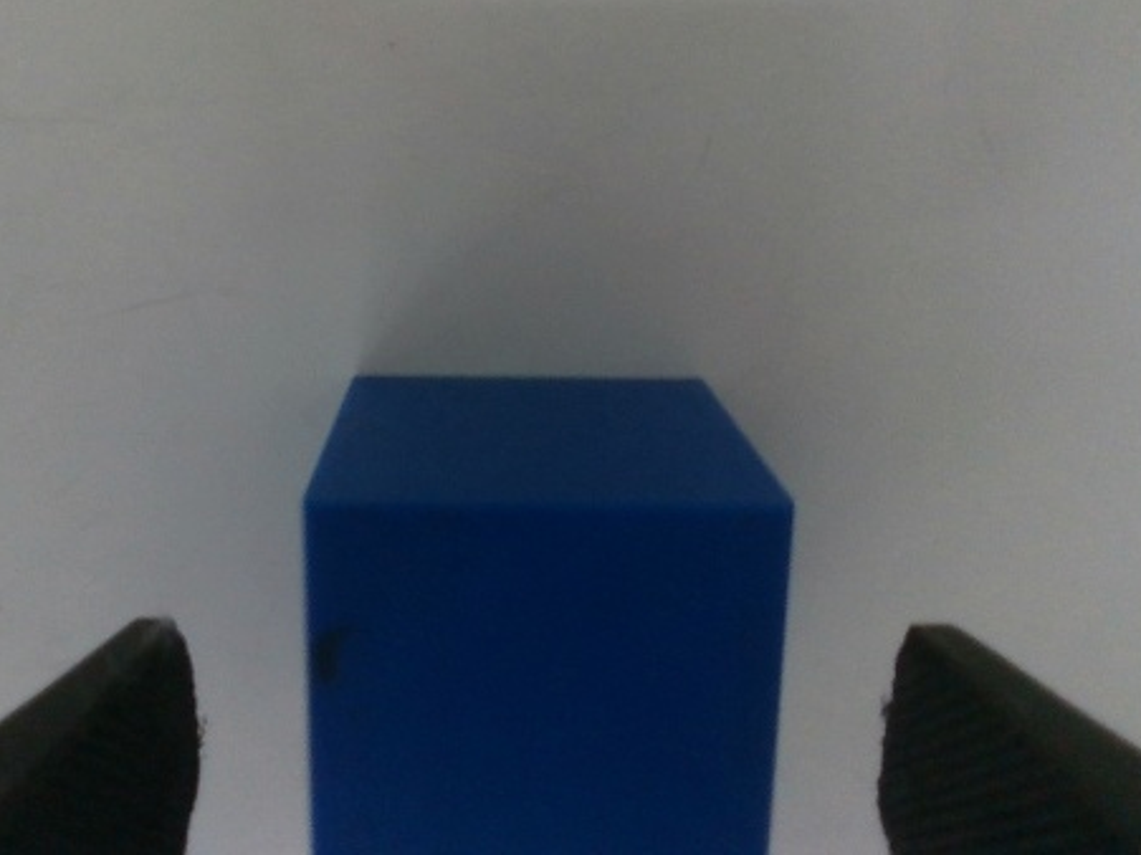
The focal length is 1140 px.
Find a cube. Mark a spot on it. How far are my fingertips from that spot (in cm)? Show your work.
Where the fingertips would meet: at (534, 714), depth ≈ 11.9 cm
Cube: at (542, 608), depth ≈ 11.7 cm
Ahead = object depth - fingertip depth = 11.7 - 11.9 = -0.2 cm
Right of the fingertips ≈ 0.1 cm
Down from the fingertips ≈ -1.1 cm
Total distance = sqrt(ahead^2 + right^2 + down^2) = sqrt((-0.2)^2 + 0.1^2 + (-1.1)^2) = 1.1 cm
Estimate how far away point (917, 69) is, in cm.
15.1
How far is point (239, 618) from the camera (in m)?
0.177
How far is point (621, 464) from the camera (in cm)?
13.0
